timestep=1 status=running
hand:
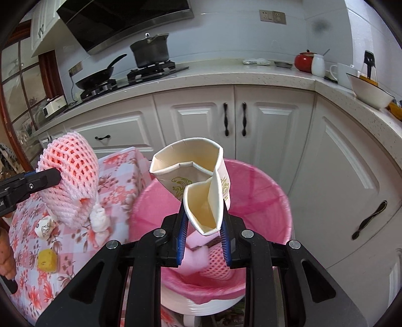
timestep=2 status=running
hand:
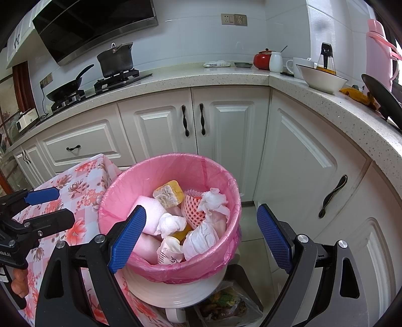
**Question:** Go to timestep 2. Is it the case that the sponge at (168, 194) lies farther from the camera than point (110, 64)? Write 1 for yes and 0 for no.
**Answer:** 0

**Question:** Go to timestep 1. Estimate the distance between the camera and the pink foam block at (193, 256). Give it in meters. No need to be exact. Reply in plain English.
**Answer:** Its depth is about 0.27 metres.

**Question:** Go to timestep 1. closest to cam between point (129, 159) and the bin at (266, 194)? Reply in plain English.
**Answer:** The bin at (266, 194) is in front.

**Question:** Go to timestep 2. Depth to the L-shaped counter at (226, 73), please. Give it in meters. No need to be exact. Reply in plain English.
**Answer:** Around 0.45 metres.

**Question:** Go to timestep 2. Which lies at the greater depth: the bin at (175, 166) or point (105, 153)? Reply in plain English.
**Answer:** I think point (105, 153).

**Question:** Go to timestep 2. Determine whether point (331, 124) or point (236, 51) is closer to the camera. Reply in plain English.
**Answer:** Point (331, 124), it seems.

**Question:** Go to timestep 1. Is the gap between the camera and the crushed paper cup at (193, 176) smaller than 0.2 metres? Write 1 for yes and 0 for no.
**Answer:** 1

